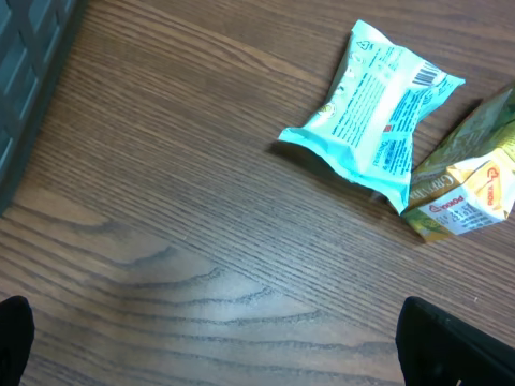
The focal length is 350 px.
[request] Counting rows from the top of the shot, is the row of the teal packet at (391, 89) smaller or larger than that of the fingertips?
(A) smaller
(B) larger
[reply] A
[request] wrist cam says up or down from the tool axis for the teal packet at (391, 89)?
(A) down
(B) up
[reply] B
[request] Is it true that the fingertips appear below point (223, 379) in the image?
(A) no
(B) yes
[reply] A
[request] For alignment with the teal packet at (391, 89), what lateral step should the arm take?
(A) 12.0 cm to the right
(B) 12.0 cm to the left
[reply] A
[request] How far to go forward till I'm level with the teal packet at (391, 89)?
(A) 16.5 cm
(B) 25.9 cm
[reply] A
